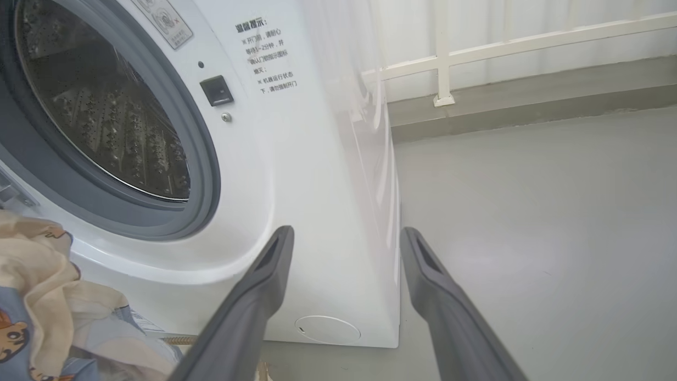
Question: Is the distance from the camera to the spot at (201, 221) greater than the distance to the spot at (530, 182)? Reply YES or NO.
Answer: NO

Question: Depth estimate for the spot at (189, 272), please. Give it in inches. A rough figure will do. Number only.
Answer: 16

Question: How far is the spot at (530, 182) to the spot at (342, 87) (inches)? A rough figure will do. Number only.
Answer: 27

